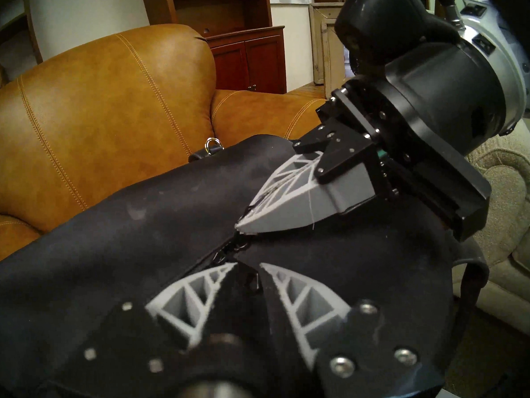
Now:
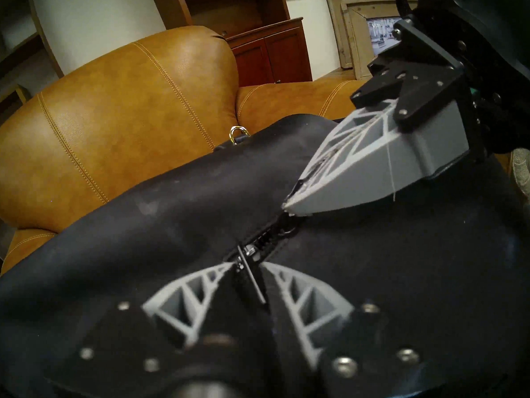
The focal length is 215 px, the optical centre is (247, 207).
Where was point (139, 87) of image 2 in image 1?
[118, 81]
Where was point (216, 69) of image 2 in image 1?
[196, 71]
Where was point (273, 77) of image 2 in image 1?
[249, 81]
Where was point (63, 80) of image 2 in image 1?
[43, 66]
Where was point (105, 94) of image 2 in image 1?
[83, 84]
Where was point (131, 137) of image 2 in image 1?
[106, 129]
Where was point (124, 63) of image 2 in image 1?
[106, 55]
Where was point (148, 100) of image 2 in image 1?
[126, 94]
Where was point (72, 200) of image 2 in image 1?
[42, 189]
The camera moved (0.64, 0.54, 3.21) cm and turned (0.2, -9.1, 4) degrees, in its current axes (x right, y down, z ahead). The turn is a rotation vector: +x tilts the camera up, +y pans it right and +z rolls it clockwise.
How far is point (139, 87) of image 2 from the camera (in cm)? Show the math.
Match in image 1: (118, 81)
Lens distortion: too large to triangulate
Depth by eye ~ 46.9 cm
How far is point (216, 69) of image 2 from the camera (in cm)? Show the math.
Match in image 1: (196, 71)
Lens distortion: too large to triangulate
Depth by eye ~ 58.2 cm
